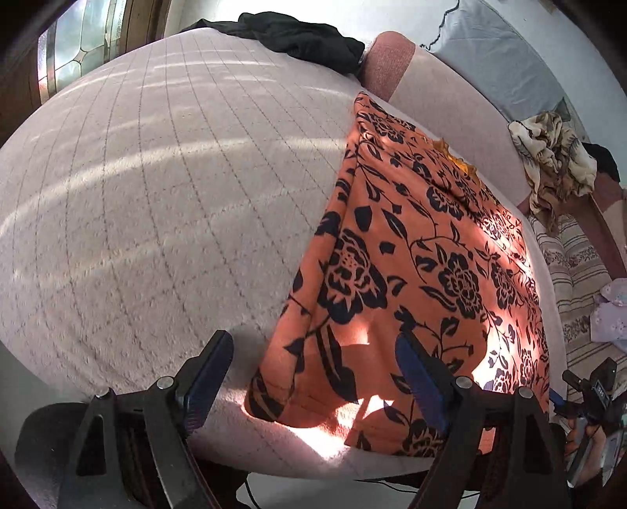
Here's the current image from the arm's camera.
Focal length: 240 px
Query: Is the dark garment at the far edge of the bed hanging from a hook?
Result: No, it's lying on the bed.
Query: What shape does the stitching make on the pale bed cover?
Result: The stitching makes a grid of four-sided, diamond-like shapes.
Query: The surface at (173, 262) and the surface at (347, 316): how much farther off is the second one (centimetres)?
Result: 2.5 centimetres.
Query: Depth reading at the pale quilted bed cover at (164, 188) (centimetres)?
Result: 13.9 centimetres.
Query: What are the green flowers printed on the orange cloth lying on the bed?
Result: The flowers printed on the orange cloth are black, not green.
